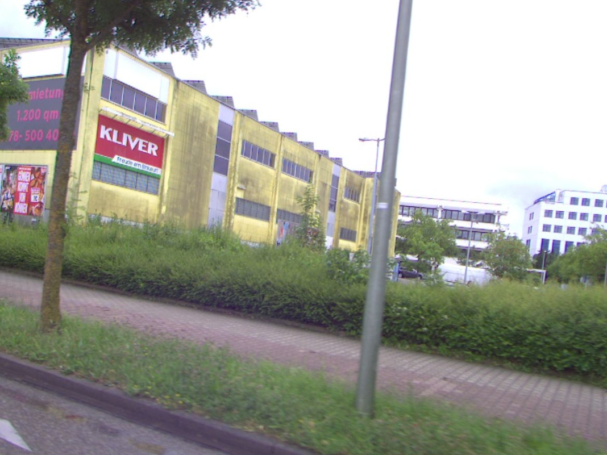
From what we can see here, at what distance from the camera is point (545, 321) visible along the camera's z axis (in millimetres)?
9999

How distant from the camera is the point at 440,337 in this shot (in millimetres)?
10596

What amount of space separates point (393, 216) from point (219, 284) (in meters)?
7.98

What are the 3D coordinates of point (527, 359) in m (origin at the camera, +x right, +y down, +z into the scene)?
(3.89, 2.22, 9.98)

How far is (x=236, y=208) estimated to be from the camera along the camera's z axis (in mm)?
44025

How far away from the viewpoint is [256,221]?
153 feet

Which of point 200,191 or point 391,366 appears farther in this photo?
point 200,191

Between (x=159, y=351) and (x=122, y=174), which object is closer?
(x=159, y=351)

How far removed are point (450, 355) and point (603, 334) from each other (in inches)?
96.7

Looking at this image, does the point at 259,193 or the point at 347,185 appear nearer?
the point at 259,193

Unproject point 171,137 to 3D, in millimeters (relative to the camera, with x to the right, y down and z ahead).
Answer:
(-8568, -5573, 36078)

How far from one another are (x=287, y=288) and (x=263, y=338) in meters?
2.46

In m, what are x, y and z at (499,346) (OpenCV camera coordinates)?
(3.44, 2.03, 10.08)

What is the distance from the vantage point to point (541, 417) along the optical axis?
6.74 meters

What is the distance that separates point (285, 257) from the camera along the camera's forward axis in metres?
14.8

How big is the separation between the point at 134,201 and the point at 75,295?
2193 centimetres

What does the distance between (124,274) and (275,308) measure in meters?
4.54

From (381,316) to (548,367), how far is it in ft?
18.8

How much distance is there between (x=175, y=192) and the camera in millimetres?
37250

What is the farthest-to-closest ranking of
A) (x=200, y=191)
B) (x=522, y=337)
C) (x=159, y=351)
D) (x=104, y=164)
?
1. (x=200, y=191)
2. (x=104, y=164)
3. (x=522, y=337)
4. (x=159, y=351)

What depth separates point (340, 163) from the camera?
2547 inches

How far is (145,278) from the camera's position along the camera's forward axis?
13681 mm

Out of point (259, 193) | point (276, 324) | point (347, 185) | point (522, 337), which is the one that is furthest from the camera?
point (347, 185)
